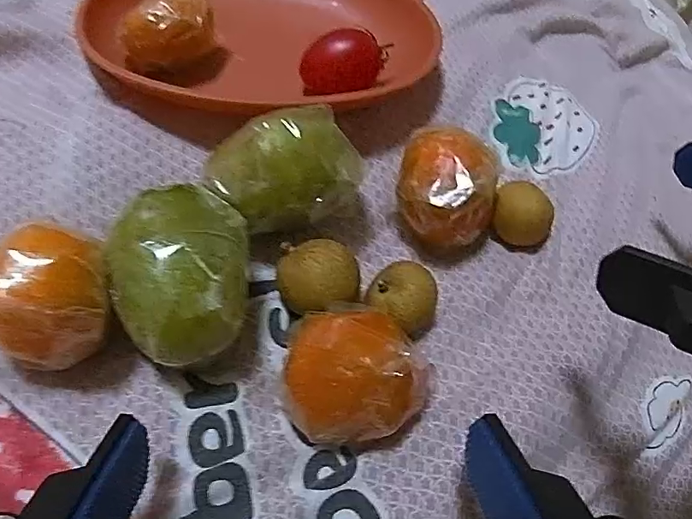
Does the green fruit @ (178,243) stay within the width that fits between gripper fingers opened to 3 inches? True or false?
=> True
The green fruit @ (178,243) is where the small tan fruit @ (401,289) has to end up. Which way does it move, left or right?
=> Left
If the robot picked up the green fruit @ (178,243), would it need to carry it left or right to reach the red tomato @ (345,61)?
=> Right
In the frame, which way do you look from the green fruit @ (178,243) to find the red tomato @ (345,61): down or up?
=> Up
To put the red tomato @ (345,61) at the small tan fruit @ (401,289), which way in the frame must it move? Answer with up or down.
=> Down
